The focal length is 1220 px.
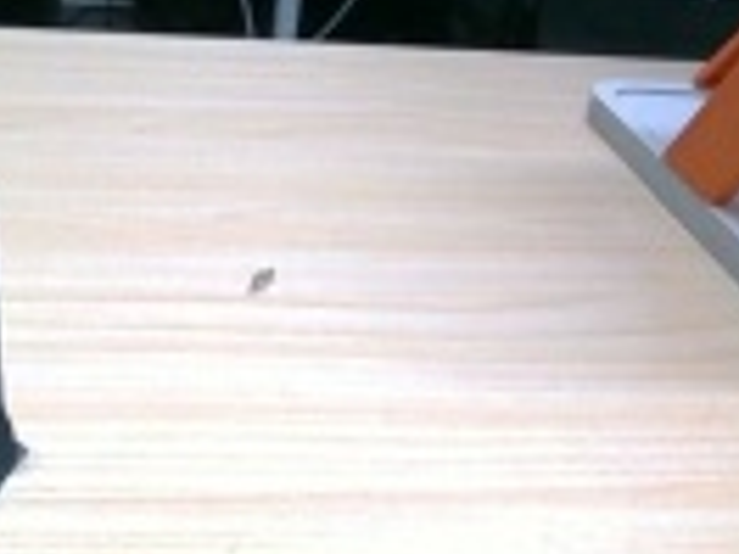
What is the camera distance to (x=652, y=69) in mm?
553

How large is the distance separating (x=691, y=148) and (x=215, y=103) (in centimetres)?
17.2

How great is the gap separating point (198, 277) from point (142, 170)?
7.3 centimetres

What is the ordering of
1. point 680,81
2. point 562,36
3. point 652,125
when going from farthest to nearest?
point 562,36, point 680,81, point 652,125

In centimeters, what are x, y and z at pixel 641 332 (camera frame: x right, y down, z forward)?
(7.3, 1.5, 33.7)

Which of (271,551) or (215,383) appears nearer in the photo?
(271,551)

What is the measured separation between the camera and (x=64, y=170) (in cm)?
38.5

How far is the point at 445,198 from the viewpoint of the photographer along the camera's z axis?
1.318ft

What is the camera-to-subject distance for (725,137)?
0.380 m

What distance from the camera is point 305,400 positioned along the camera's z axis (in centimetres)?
28.8

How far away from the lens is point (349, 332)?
12.54 inches

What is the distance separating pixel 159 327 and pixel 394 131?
0.170 m

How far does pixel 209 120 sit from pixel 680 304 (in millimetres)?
180

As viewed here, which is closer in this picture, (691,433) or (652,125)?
(691,433)

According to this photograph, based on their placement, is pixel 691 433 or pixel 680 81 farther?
pixel 680 81

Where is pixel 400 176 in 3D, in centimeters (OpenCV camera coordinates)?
(1.0, -3.4, 41.3)

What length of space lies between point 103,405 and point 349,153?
178mm

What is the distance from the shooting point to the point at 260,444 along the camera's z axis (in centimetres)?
27.0

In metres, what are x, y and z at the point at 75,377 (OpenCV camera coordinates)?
(-0.069, 0.024, 0.283)

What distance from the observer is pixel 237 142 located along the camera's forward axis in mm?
422

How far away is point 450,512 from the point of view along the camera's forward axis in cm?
25.8

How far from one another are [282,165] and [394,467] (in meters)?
0.165

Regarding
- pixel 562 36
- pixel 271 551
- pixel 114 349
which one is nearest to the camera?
pixel 271 551
